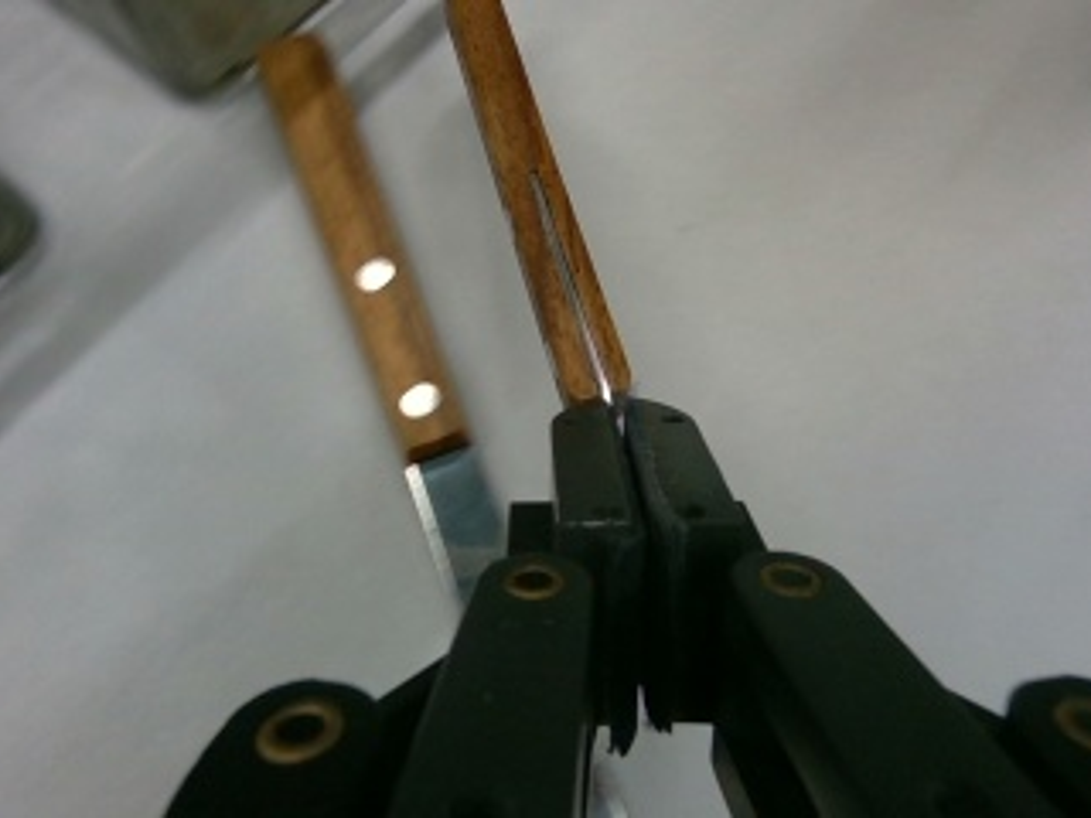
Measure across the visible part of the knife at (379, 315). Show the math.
Real span ≈ 1.3 cm
Edge pixels: (355, 324), (420, 301)
Span in pixels = √((420 - 355)² + (324 - 301)²) = 69 px
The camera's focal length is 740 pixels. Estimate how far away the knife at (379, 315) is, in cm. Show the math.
Depth = focal length · real span / span in pixels = 740 · 1.3 / 69 = 13.9 cm
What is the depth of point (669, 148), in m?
0.17
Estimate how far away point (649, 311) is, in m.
0.16
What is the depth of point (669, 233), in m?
0.16
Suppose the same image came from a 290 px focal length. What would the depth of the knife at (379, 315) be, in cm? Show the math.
Depth = focal length · real span / span in pixels = 290 · 1.3 / 69 = 5.5 cm
